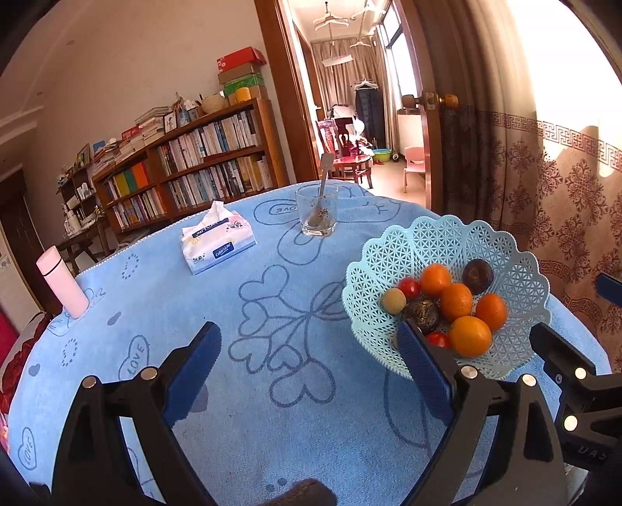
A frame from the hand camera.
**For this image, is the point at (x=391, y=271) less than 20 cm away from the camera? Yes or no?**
no

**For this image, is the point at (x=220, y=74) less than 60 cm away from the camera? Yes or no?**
no

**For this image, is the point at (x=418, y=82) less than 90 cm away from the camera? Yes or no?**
yes

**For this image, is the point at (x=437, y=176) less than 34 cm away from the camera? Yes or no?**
no

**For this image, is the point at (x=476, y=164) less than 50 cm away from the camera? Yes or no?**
no

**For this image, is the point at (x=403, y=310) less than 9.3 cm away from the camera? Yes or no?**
no

